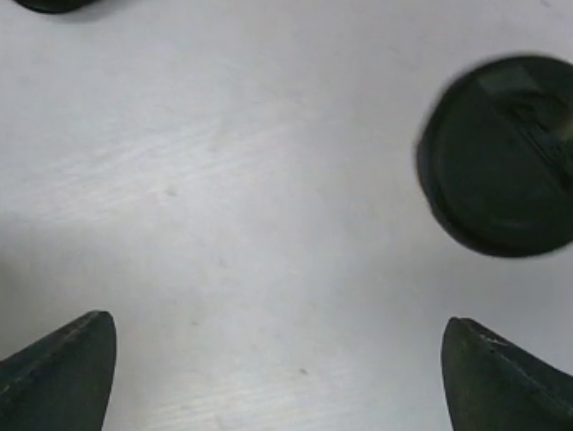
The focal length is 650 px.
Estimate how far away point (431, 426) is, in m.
0.385
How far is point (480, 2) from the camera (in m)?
0.362
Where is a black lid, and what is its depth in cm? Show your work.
Position in the image: (523, 146)
Endpoints: (478, 68), (566, 244)
Size in the image = √((566 − 478)² + (244 − 68)²) = 197 px
True size ≈ 8.3 cm
Distance from the camera = focal length × true size / size in the image = 650 × 8.3 / 197 = 27.4 cm
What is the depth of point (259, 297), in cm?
38.7
